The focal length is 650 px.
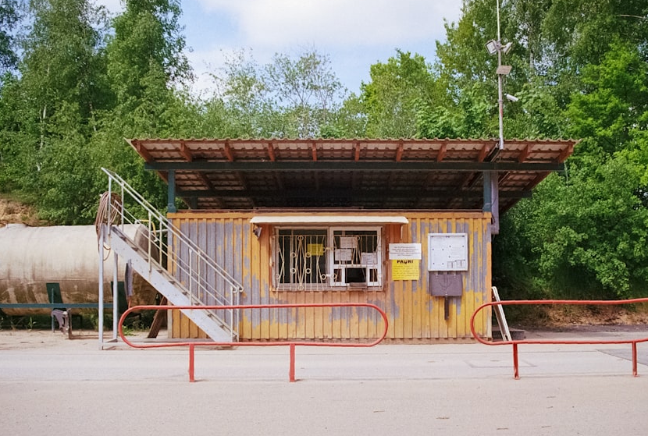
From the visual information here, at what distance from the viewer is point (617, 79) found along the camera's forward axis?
77.0ft

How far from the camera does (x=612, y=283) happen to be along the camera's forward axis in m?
18.4

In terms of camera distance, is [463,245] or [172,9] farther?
[172,9]

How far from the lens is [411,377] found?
9181 mm

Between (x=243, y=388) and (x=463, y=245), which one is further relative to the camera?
(x=463, y=245)

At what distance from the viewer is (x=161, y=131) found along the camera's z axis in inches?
1003

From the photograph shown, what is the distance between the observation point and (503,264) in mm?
19518

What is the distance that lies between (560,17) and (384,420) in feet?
85.2

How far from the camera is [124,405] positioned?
7.44 meters

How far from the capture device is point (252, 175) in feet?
53.6

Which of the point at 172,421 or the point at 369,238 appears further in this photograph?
the point at 369,238

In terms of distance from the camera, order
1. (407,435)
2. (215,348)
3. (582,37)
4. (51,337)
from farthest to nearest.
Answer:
(582,37), (51,337), (215,348), (407,435)

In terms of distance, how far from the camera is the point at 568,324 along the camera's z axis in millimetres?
18772

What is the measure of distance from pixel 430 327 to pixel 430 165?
351 cm

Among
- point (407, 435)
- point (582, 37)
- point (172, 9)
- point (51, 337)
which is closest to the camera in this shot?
point (407, 435)

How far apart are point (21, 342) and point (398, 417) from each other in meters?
11.5

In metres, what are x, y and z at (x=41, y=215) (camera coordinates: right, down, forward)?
(-10.15, -0.08, 23.96)

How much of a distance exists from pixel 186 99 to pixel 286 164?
1474 centimetres

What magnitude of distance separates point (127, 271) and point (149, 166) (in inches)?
122

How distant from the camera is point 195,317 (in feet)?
42.4

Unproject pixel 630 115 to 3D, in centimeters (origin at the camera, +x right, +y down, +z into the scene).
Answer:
(1156, -389, 2427)

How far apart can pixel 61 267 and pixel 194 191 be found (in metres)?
3.83

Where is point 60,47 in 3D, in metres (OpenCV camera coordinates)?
(-11.72, -7.58, 29.70)
